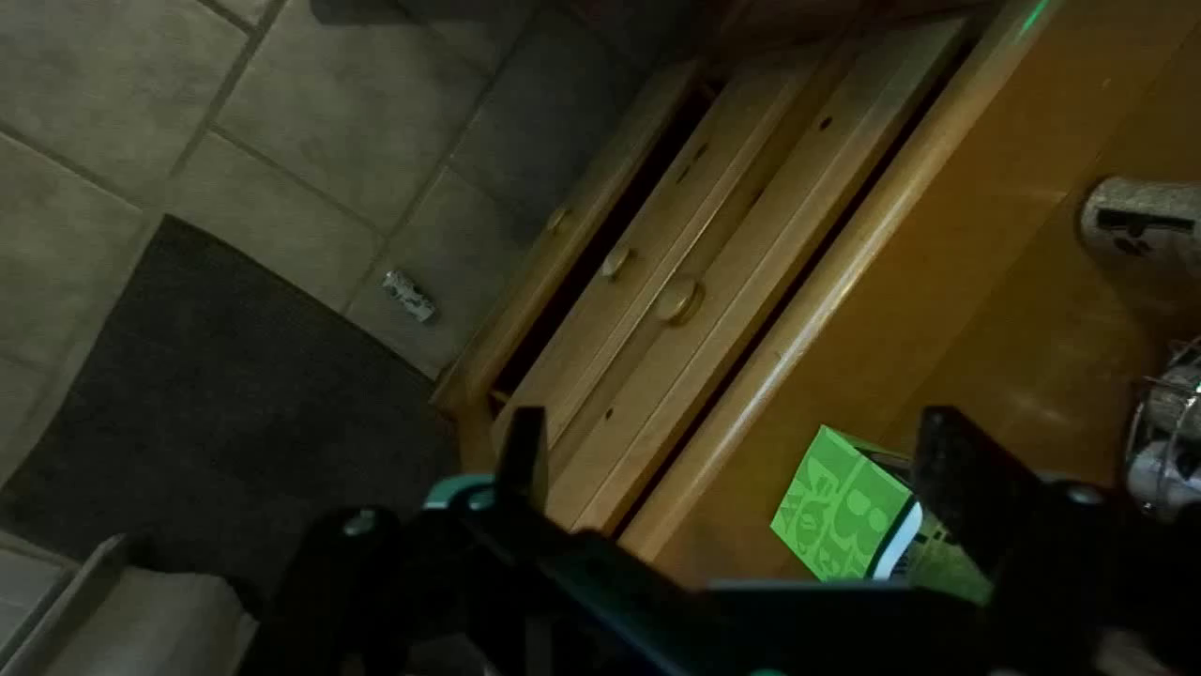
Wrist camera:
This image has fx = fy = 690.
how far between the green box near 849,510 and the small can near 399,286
Roughly 100 cm
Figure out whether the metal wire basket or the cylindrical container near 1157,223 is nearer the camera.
The cylindrical container
